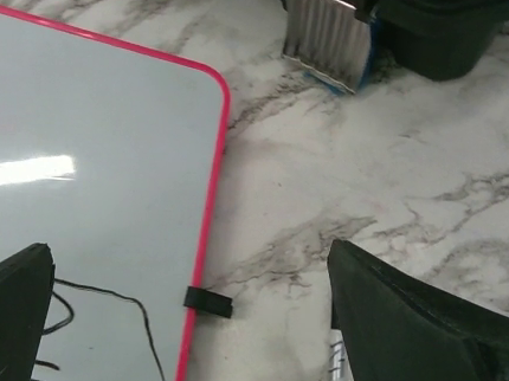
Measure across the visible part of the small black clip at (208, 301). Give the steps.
True span ≈ 3.1 cm
Edges: (186, 295), (232, 309)
Apparent span = √((232 - 186)² + (309 - 295)²) = 48 px
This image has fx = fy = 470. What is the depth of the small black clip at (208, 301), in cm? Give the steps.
Depth = focal length × true span / apparent span = 470 × 3.1 / 48 = 30.4 cm
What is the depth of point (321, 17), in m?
0.301
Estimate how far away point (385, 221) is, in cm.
31.1
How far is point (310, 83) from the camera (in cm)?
35.6
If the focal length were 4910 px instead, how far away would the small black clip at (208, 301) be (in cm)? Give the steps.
Depth = focal length × true span / apparent span = 4910 × 3.1 / 48 = 317.1 cm
